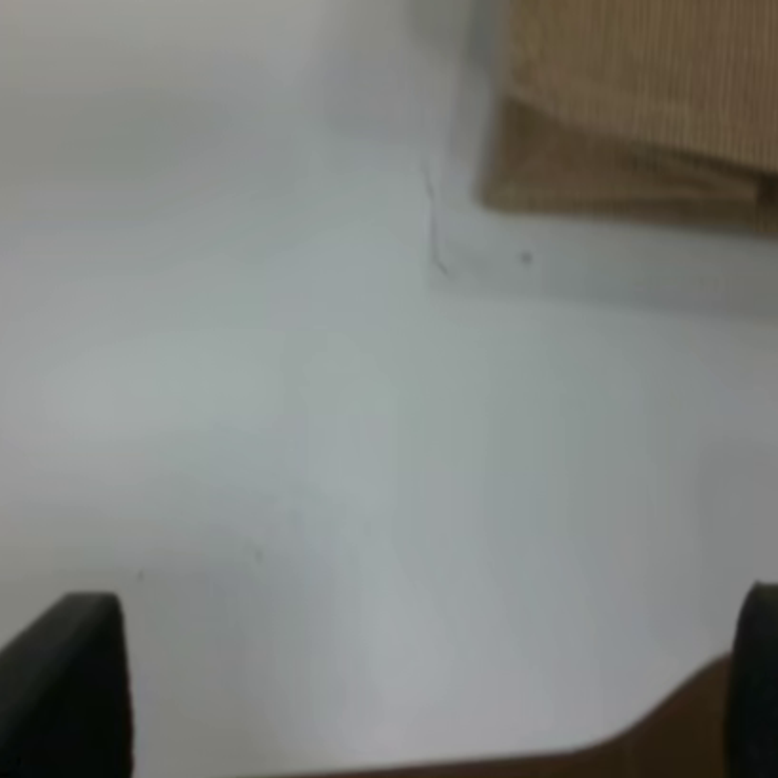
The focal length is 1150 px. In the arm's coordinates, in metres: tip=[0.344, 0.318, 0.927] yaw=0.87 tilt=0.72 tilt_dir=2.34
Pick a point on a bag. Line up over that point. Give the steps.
Bag: at (731, 82)
Spot straight below the gripper: (349, 730)
Gap right in the image ≈ 0.103 m
Gap up in the image ≈ 0.169 m
Image right, in the arm's axes = (cos(yaw), sin(yaw)) = (cos(0.87), sin(0.87)) = (0.645, 0.764)
Image up, in the arm's axes = (-sin(yaw), cos(yaw)) = (-0.764, 0.645)
Move = gap right * image right + gap up * image up = 0.103 * (0.645, 0.764) + 0.169 * (-0.764, 0.645) = (-0.063, 0.188) m
Target = tip + move = (0.344, 0.318) + (-0.063, 0.188) = (0.281, 0.506) m
Length of the move = sqrt((-0.063)^2 + 0.188^2) = 0.198 m
Lined up before the move (within 0.02 m)? 0.198 >= 0.02, so no
